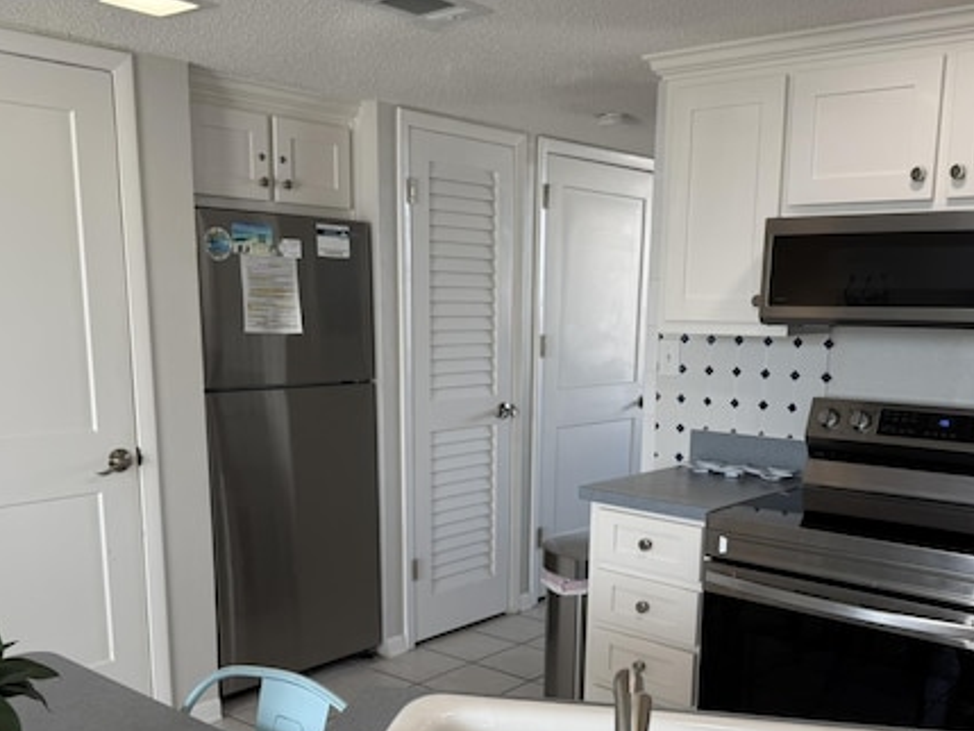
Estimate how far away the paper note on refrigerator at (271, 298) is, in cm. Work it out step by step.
Edges: (271, 254), (271, 335)
True size ≈ 27.6 cm
Size in pixels = 335 − 254 = 81 px
Focal length ≈ 1000 px
Depth = focal length × true size / size in pixels = 1000 × 27.6 / 81 = 340.7 cm
